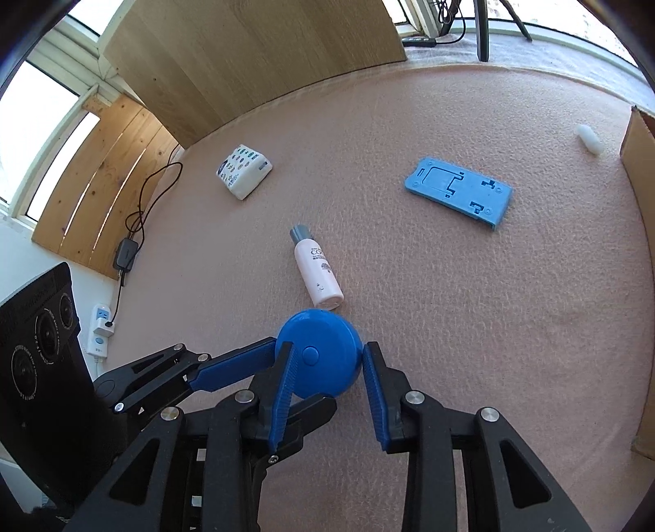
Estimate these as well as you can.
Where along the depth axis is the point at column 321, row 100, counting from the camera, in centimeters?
The distance from the camera to the point at column 321, row 100 is 28 cm.
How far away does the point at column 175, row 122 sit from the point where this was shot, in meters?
The point at column 175, row 122 has a depth from the camera of 0.42 m.
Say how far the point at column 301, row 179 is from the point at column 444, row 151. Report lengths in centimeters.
In the real scene, the point at column 301, row 179 and the point at column 444, row 151 are separated by 14 cm, point to point.
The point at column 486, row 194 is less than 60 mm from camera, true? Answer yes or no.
No
